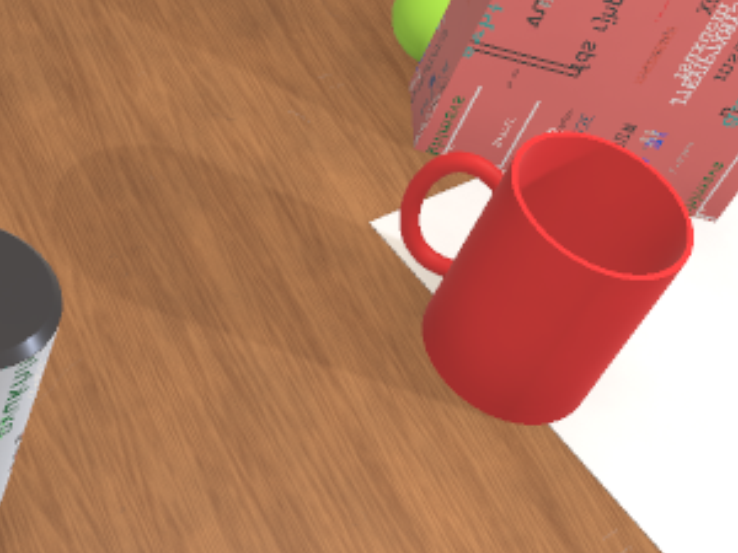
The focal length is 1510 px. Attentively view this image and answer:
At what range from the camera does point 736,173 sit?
2.798ft

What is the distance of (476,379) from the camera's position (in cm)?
71.5

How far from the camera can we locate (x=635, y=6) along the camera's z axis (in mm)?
762

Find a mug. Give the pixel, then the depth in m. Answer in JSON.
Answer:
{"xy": [530, 293], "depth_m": 0.670}

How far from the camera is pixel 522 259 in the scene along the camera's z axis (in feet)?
2.182

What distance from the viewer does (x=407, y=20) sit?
0.857 meters
